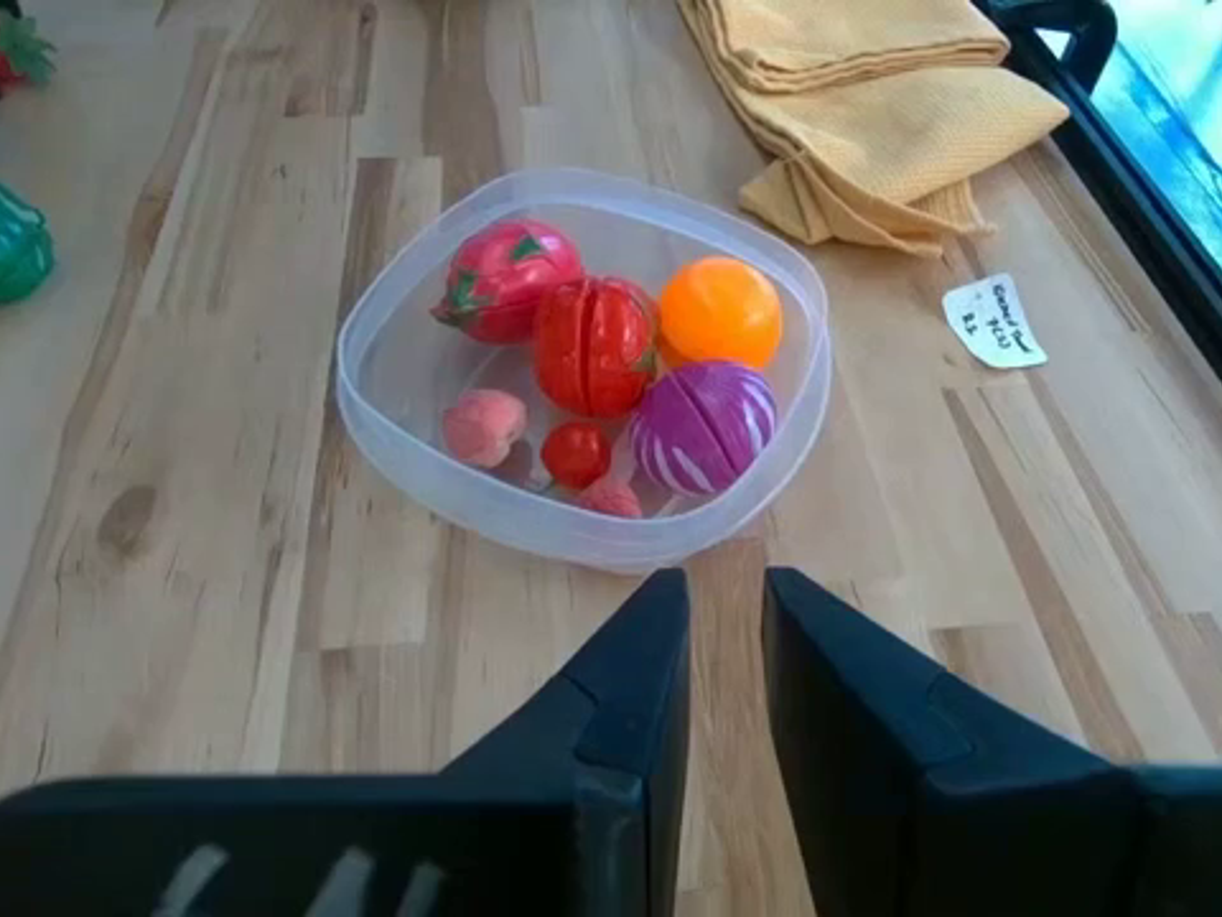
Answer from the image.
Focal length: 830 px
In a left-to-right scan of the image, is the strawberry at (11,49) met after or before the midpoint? Before.
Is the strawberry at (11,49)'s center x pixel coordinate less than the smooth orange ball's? Yes.
